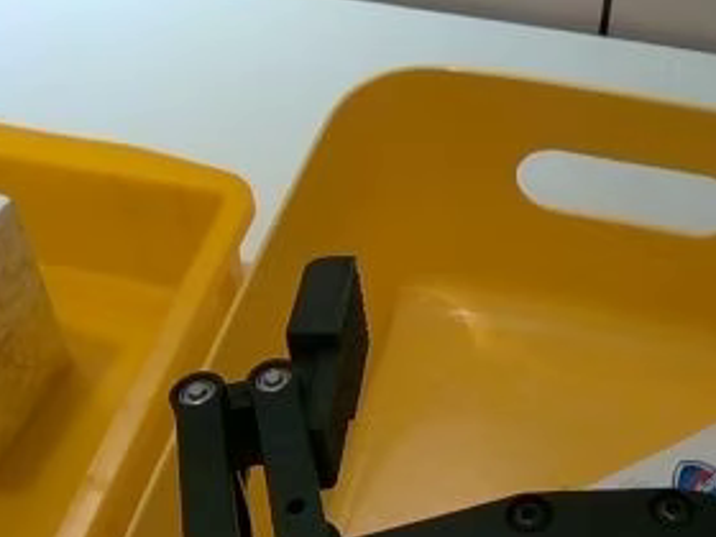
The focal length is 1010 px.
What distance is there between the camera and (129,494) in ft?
1.030

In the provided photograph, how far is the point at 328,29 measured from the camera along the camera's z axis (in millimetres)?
535

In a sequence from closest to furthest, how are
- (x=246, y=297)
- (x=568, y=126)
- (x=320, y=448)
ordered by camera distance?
(x=320, y=448), (x=246, y=297), (x=568, y=126)

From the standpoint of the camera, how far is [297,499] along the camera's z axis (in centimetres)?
14.5

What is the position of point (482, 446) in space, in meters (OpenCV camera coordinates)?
(0.047, 0.066, 0.381)

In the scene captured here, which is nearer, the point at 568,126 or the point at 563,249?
the point at 568,126

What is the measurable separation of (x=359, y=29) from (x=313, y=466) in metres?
0.414

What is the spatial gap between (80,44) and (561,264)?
288mm

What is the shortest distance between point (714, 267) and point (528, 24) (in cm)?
21.0

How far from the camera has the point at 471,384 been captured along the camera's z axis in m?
0.397

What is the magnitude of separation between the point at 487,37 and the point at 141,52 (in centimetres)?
17.7

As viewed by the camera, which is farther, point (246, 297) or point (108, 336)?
point (108, 336)

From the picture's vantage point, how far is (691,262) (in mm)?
371

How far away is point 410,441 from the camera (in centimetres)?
38.5

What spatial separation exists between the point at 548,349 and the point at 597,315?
0.025 metres

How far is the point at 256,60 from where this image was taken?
522 millimetres

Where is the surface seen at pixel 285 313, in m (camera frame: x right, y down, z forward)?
(-0.021, 0.013, 0.323)

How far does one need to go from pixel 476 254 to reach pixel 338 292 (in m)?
0.238

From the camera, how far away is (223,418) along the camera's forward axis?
0.515 feet

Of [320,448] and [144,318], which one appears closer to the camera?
[320,448]

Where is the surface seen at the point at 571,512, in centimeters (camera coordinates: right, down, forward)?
(2.6, 2.9, 12.0)

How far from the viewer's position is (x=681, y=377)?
39.1 centimetres

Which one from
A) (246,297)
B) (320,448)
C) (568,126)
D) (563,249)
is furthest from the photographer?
(563,249)
